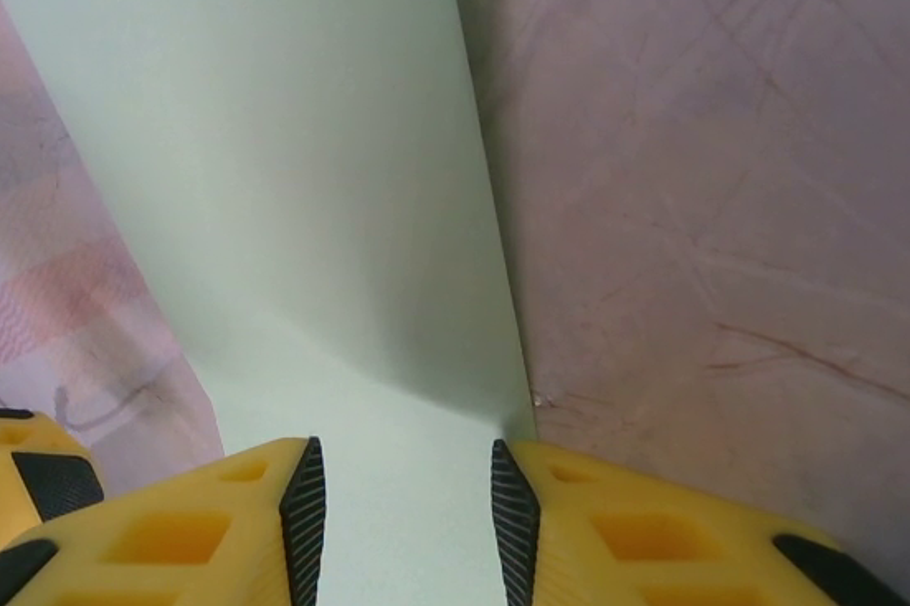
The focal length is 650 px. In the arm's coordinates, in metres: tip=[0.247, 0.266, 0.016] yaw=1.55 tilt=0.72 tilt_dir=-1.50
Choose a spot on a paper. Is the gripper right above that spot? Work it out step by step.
Paper: at (260, 108)
Where the gripper would land: (447, 434)
Error right in the picture ≈ -0.034 m
Error up in the picture ≈ 0.045 m
Picture right, in the arm's axes = (cos(yaw), sin(yaw)) = (cos(1.55), sin(1.55)) = (0.021, 1.000)
Picture up, in the arm's axes = (-sin(yaw), cos(yaw)) = (-1.000, 0.021)
Move = error right * picture right + error up * picture up = -0.034 * (0.021, 1.000) + 0.045 * (-1.000, 0.021) = (-0.046, -0.033) m
New position = tip + move = (0.247, 0.266) + (-0.046, -0.033) = (0.201, 0.233) m
Length of the move = sqrt((-0.046)^2 + (-0.033)^2) = 0.057 m
Lined up (within 0.02 m)? 0.057 >= 0.02, so no
